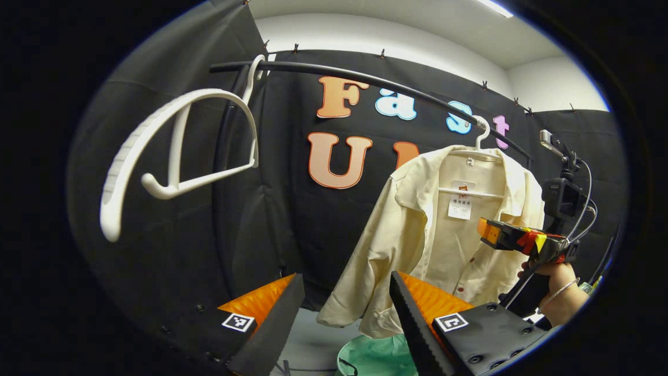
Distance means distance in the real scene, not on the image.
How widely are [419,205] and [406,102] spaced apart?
0.921m

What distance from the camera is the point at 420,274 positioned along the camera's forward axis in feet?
1.176

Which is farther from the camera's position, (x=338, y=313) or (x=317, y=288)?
(x=317, y=288)

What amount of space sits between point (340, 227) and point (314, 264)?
39.8cm

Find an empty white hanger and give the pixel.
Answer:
[173, 148]

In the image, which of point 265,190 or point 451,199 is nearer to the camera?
point 451,199

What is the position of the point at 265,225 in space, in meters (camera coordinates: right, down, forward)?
(-0.408, 0.252, 1.036)

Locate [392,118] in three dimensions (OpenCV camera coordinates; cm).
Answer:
(33.1, -46.3, 97.3)

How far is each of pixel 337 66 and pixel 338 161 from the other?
0.734 metres

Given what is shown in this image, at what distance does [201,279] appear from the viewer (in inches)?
20.73

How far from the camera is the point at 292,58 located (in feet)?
3.162

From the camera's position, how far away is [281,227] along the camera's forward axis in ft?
3.648

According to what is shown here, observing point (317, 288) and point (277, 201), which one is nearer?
point (277, 201)

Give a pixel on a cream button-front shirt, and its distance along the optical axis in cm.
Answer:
[435, 236], 36.9 cm

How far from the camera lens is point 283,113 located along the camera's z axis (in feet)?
3.366

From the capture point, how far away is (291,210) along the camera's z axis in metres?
1.139

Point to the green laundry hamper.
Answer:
(377,362)

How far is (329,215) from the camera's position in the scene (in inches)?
43.27

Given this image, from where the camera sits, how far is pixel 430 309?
0.074 m

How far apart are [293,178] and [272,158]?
7.31 inches

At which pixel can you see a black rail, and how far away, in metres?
(360, 78), 0.252 metres
